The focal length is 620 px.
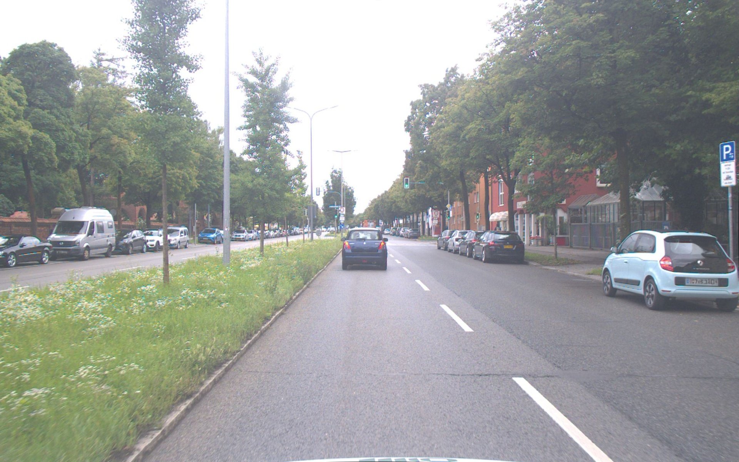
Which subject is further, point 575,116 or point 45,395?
point 575,116

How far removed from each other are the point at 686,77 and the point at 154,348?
2171 cm

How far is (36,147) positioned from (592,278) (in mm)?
26337

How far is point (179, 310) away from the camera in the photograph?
838 cm

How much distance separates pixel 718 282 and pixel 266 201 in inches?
614

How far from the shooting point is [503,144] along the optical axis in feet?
108

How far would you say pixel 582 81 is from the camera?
725 inches

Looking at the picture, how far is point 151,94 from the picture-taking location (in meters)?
11.5

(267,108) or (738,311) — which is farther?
(267,108)

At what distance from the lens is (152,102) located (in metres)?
11.9

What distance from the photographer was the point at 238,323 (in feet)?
25.8

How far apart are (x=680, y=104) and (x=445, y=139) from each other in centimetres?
1676

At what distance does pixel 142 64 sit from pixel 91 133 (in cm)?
3541

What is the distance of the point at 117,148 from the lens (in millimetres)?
41165

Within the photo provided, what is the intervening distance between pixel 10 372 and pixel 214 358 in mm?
1788

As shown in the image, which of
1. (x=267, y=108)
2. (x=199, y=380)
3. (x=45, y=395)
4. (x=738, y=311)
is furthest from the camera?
(x=267, y=108)

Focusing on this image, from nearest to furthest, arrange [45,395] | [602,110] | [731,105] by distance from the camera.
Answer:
[45,395] < [731,105] < [602,110]

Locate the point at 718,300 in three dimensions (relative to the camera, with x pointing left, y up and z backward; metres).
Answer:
(-6.66, -1.35, -12.08)

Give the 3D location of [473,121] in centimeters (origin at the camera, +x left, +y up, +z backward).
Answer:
(-582, 605, -3712)

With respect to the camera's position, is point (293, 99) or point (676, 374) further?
point (293, 99)

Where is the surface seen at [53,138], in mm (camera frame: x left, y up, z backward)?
(17307, 4571, -33387)

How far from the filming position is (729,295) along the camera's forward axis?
39.3 feet

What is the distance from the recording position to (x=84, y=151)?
36712 mm
